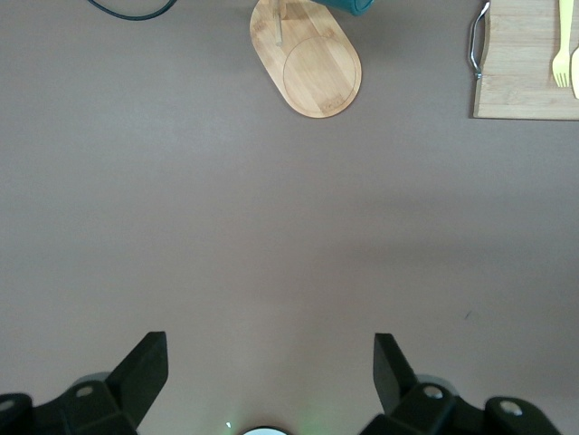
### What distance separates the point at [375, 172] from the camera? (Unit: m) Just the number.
0.609

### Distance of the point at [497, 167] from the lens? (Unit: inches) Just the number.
23.8

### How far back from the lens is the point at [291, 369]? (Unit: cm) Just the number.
67.5

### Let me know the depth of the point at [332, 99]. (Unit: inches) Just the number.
22.8

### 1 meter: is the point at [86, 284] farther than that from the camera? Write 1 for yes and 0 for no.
0

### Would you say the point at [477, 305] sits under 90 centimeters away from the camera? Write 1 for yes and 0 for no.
1

